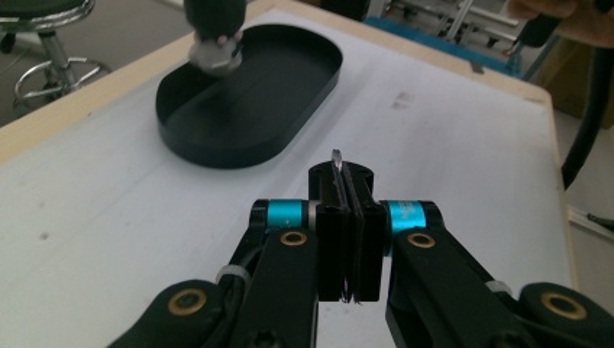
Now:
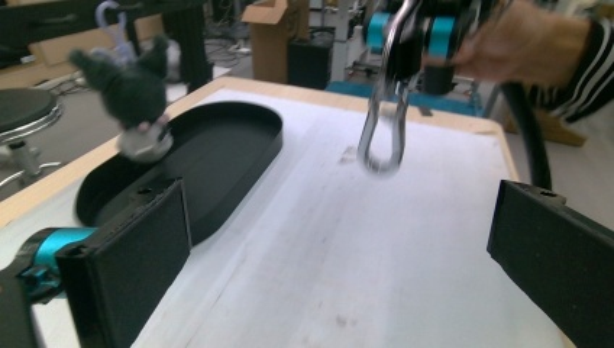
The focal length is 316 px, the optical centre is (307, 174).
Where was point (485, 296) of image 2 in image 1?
[514, 248]
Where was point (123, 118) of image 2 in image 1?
[203, 28]
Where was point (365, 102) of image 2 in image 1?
[417, 47]
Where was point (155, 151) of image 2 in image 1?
[228, 67]
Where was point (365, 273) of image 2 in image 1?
hidden
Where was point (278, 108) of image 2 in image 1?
[336, 40]
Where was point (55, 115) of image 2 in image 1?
[87, 8]
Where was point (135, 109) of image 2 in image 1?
[220, 21]
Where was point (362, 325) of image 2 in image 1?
hidden
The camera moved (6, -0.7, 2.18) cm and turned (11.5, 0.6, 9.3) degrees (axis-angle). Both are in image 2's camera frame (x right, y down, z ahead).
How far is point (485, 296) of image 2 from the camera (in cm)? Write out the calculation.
Match in image 1: (514, 248)
Lens distortion: small
With the camera's turn undone = (514, 248) rotated by (-11.5, -0.6, -9.3) degrees = (536, 281)
Shift in x = 536 - 485 = 51 px
Pixels from centre = 536 - 307 = 229 px
Depth = (focal length × move right - pixels from centre × move ahead) / shift = (316 × 6 - 229 × 2.18) / 51 = (1896 - 499.22) / 51 = 1396.78 / 51 = 27.4 cm
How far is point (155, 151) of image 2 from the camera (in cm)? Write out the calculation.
Match in image 1: (228, 67)
Lens distortion: small
With the camera's turn undone = (228, 67) rotated by (-11.5, -0.6, -9.3) degrees = (217, 147)
Shift in x = 217 - 155 = 62 px
Pixels from centre = 217 - 307 = -90 px
Depth = (focal length × move right - pixels from centre × move ahead) / shift = (316 × 6 - (-90) × 2.18) / 62 = (1896 - (-196.2)) / 62 = 2092.2 / 62 = 33.7 cm
